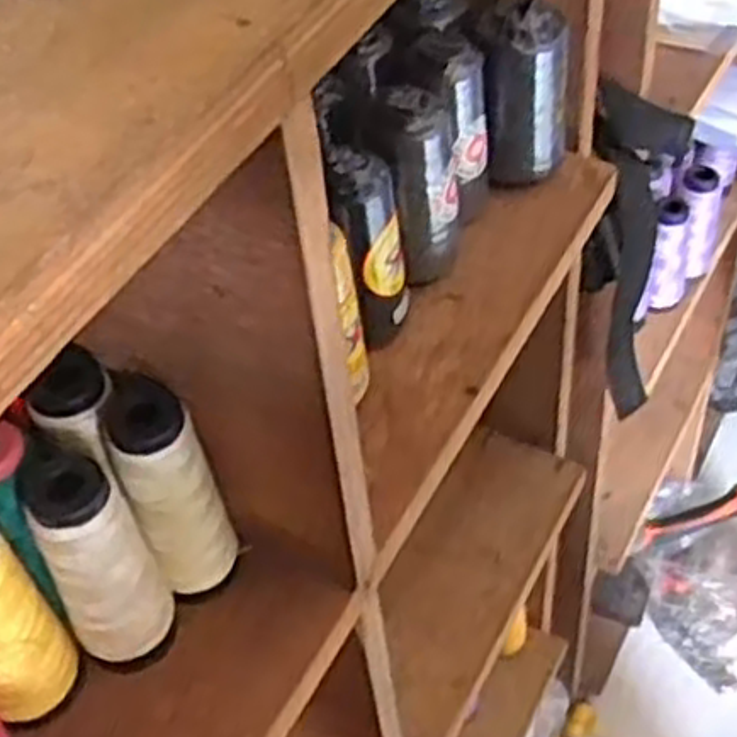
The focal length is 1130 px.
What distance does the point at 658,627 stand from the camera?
4.974 ft

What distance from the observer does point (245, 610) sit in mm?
516

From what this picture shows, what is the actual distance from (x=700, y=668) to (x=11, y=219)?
1397mm

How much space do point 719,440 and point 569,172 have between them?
1.136 meters

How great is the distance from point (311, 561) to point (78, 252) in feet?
0.933

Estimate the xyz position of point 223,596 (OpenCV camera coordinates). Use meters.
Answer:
(-0.065, 0.103, 0.516)

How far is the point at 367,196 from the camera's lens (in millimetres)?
542

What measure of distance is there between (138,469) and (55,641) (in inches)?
3.13

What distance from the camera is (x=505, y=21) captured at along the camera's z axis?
2.013 feet

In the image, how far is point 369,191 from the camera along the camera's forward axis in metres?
0.541

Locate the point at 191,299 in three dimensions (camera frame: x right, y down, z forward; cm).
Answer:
(-6.5, -2.5, 41.4)

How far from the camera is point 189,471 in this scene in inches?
18.36

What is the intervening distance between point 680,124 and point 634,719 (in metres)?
0.968

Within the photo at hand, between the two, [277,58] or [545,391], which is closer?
[277,58]

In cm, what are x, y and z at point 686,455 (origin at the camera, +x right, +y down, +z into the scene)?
(45.3, 12.3, 159.6)

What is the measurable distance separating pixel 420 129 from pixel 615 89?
0.870ft

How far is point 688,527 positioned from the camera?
1515 millimetres

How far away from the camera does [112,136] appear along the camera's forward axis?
11.13 inches

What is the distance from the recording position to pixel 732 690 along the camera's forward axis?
1.501 m
